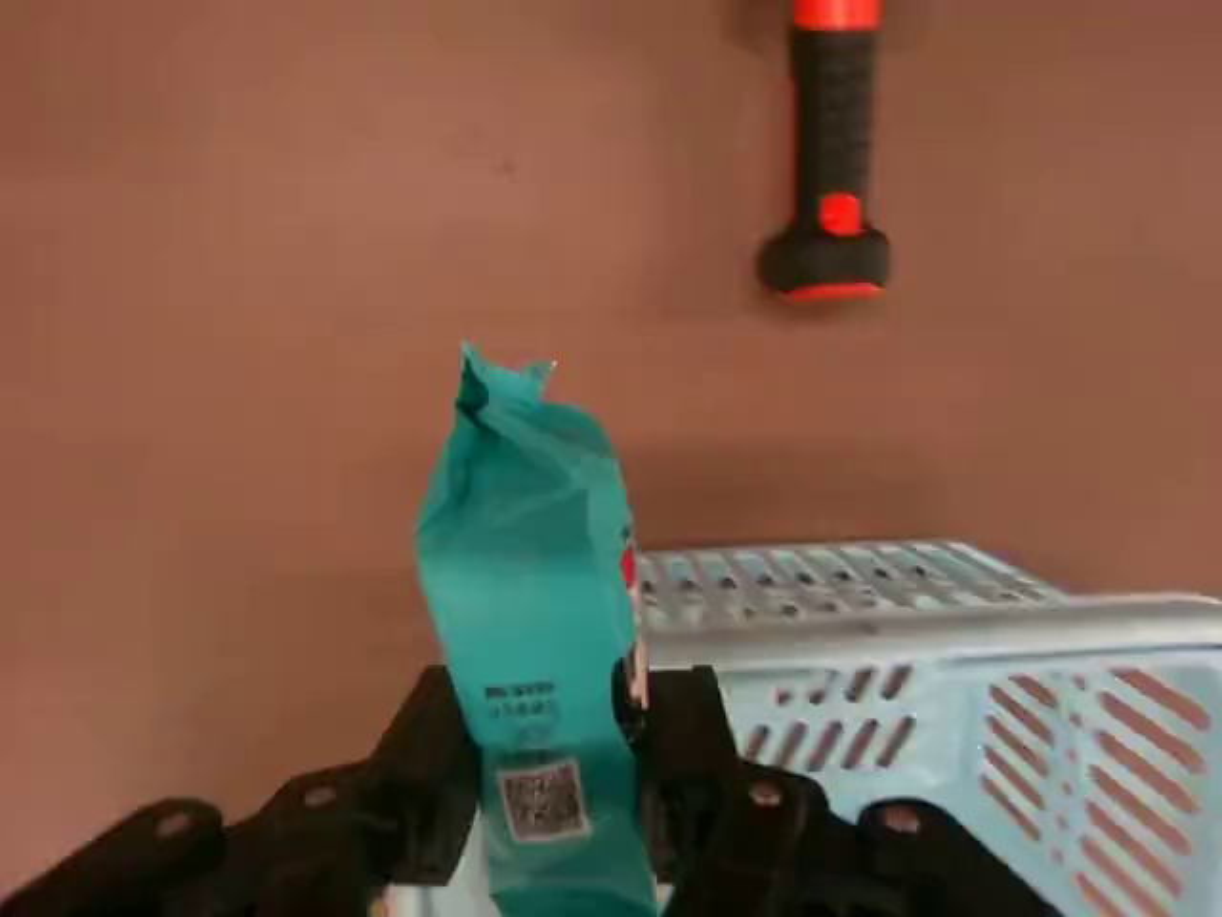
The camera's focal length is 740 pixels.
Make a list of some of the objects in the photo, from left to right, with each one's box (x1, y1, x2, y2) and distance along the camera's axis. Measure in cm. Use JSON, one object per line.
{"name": "white plastic basket", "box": [391, 543, 1222, 917], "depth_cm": 34.8}
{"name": "black and red tool", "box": [756, 0, 890, 302], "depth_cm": 30.4}

